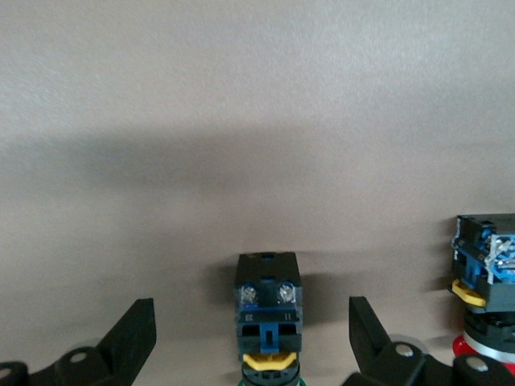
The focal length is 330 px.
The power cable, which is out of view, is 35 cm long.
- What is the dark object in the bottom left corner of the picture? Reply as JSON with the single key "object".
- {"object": "black gripper finger"}
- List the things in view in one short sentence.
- There are two switch-like electrical parts and two black gripper fingers against a plain pale surface.
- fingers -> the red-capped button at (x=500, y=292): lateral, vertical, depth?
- Right: 11.1 cm; up: 1.3 cm; back: 1.9 cm.
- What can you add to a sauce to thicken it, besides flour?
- A cornstarch slurry
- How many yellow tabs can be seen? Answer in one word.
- Two
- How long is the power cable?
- 35 cm
